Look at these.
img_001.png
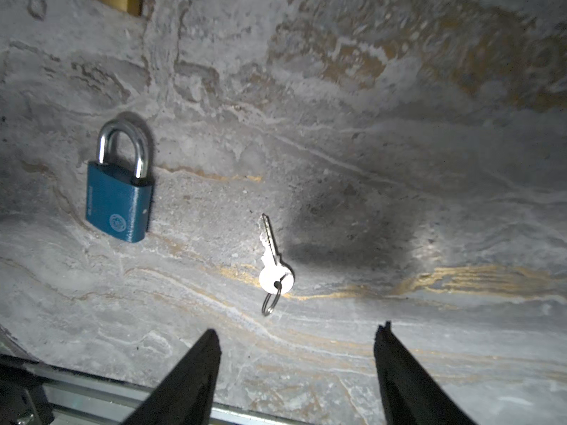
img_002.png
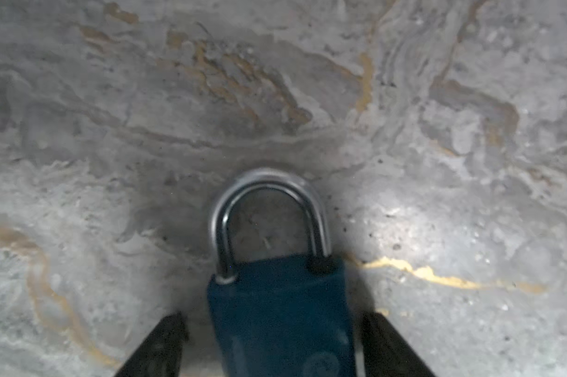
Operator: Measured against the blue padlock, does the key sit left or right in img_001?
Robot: right
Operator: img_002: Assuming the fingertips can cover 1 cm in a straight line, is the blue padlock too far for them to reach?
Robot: yep
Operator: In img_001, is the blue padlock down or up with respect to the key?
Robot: up
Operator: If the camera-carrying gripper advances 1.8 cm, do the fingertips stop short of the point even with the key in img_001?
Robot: yep
